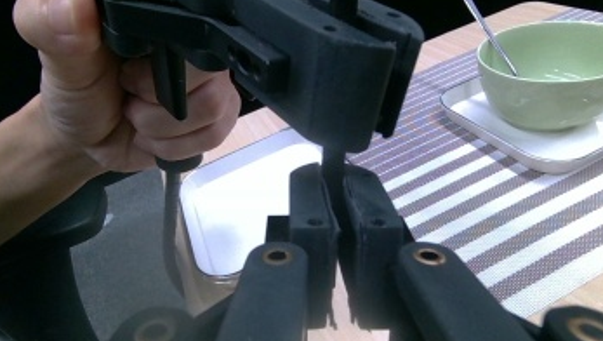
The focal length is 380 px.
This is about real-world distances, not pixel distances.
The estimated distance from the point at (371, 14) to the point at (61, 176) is 22cm.
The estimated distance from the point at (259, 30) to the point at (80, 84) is 10cm.
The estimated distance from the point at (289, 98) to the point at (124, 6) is 5cm.
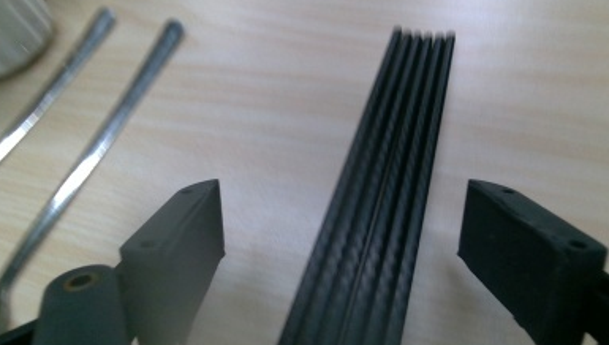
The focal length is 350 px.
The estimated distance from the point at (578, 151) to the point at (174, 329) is 15cm.
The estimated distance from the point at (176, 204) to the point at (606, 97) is 17cm.
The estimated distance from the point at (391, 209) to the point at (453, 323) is 4cm.
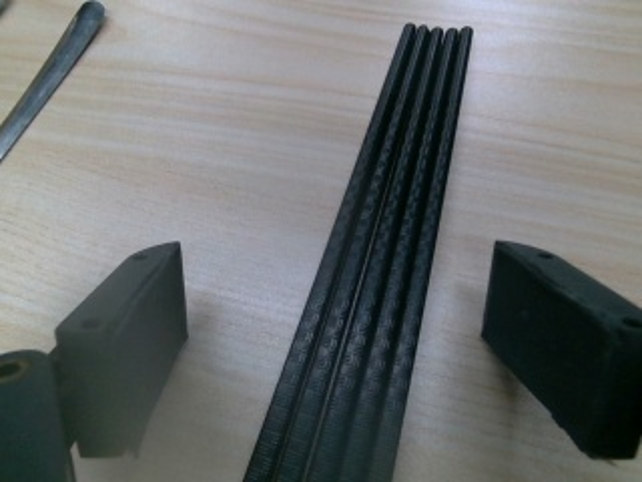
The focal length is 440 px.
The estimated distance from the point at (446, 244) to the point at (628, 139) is 7cm.
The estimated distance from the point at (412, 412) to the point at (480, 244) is 5cm.
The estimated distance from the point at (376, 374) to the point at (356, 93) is 9cm.
